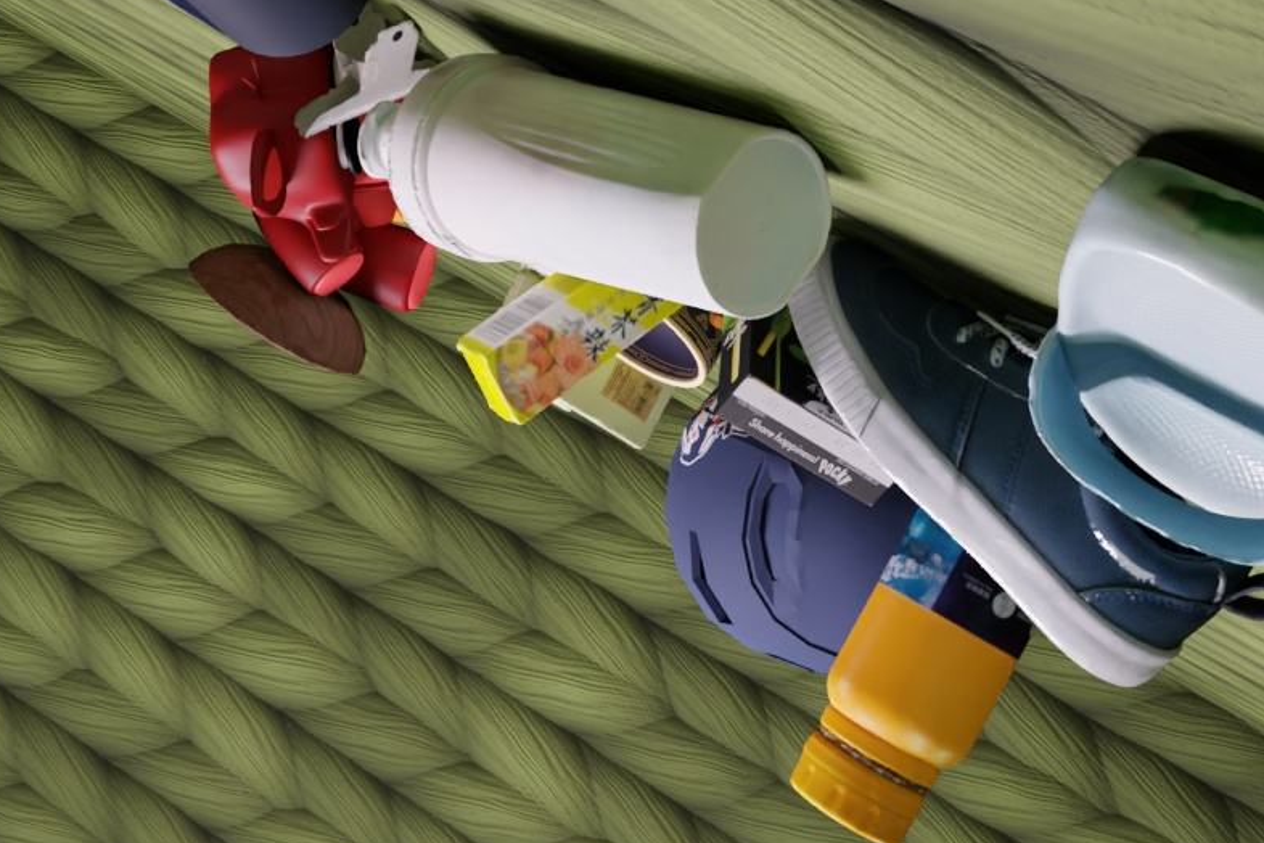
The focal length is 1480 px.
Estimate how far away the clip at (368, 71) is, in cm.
75.1
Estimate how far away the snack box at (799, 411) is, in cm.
68.2
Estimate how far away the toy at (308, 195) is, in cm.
82.5
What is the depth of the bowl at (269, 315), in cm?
86.6
